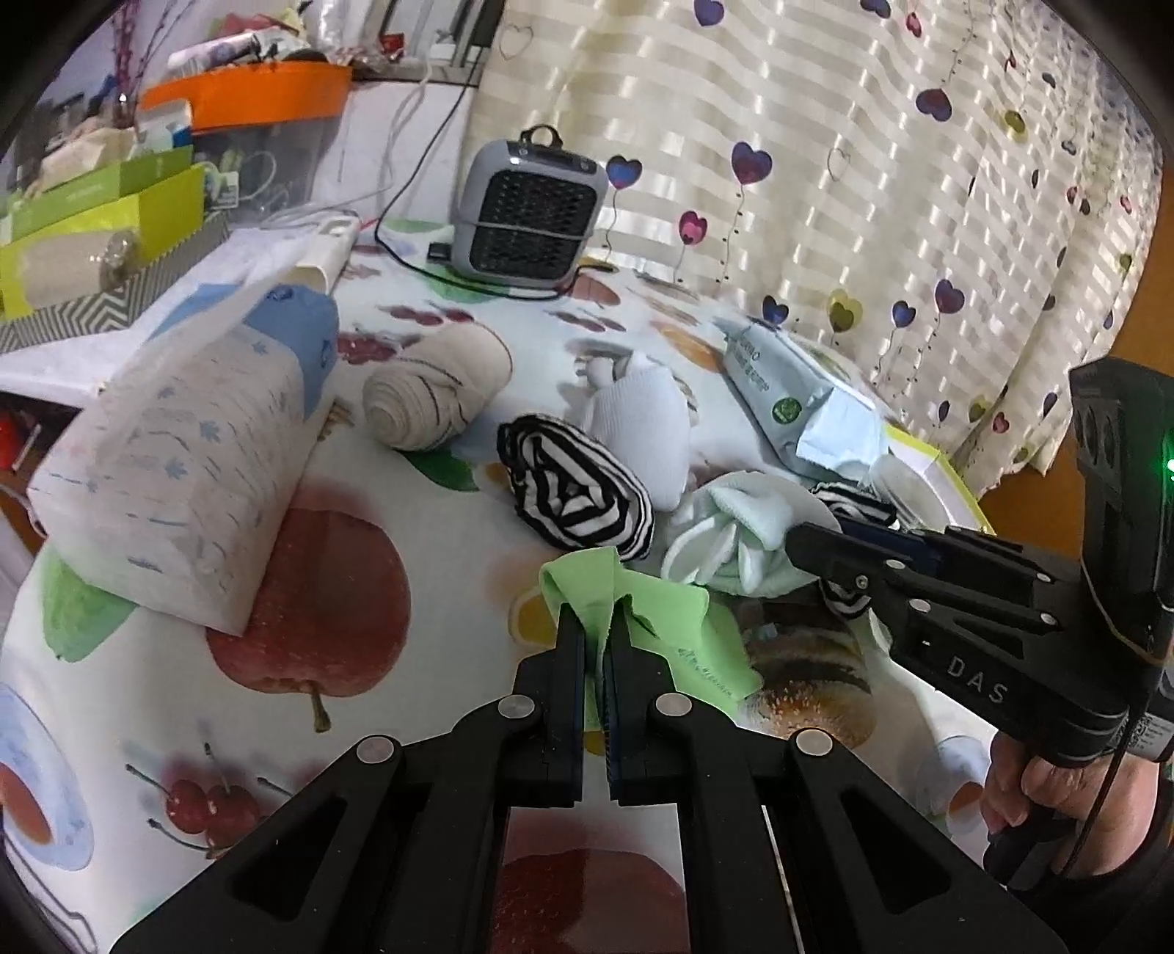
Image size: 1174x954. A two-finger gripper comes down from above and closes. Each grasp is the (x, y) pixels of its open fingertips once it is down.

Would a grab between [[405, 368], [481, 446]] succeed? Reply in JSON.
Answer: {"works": true}

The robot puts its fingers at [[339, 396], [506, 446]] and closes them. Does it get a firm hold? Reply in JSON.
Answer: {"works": false, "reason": "blocked"}

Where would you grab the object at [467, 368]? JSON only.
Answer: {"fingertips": [[359, 434], [511, 386]]}

